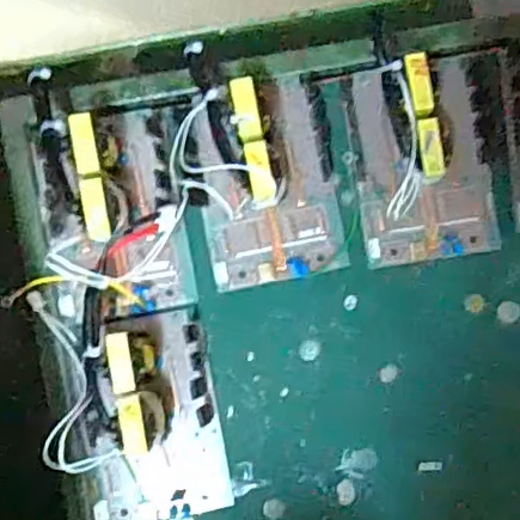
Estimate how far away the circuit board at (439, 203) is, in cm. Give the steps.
Opposite edges: (434, 59), (461, 256)
Physical size ≈ 15.9 cm
Apparent size = √((461 − 434)² + (256 − 59)²) = 199 px
Focal length ≈ 710 px
Distance from the camera = focal length × physical size / apparent size = 710 × 15.9 / 199 = 56.7 cm
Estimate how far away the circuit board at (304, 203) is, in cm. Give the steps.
Opposite edges: (267, 77), (300, 277)
Physical size ≈ 16.1 cm
Apparent size = √((300 − 267)² + (277 − 77)²) = 203 px
Distance from the camera = focal length × physical size / apparent size = 710 × 16.1 / 203 = 56.3 cm
